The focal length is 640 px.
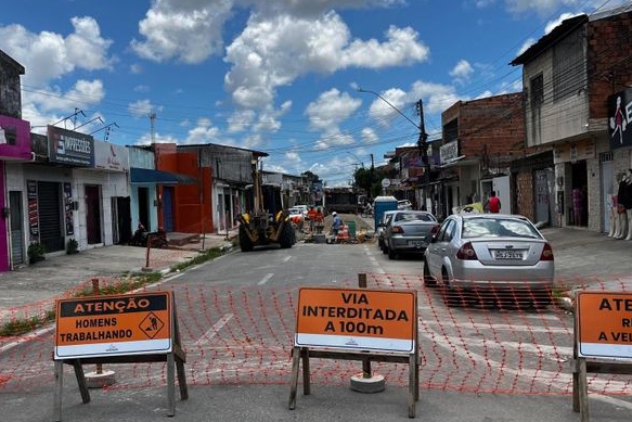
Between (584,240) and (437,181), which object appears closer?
(584,240)

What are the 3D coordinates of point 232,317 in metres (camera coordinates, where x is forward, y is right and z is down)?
(9.93, -1.30, 1.65)

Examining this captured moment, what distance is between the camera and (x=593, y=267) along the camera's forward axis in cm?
1443

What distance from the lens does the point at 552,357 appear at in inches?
287

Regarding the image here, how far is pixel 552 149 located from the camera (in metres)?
26.1

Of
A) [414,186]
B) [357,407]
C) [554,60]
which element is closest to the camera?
[357,407]

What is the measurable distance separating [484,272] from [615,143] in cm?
1073

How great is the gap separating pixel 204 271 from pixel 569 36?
1412cm

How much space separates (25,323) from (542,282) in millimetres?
8286

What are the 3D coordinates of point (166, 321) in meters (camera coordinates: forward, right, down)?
(5.55, -1.30, 0.96)

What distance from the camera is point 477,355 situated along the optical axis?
739 centimetres

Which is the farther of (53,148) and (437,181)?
(437,181)

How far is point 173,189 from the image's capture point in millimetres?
35377

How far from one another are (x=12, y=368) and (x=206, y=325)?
2718mm

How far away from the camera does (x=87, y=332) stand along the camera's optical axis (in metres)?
5.58

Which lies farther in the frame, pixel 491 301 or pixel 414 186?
pixel 414 186

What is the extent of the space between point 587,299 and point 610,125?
1544 cm

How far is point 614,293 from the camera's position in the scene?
538cm

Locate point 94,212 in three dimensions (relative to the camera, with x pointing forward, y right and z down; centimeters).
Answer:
(2452, -850, 4)

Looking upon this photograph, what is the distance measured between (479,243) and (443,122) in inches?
1402

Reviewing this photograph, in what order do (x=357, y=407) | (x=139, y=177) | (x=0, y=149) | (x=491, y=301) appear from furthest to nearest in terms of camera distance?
(x=139, y=177), (x=0, y=149), (x=491, y=301), (x=357, y=407)

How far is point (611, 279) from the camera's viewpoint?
40.9ft

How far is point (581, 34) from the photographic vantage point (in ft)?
67.4
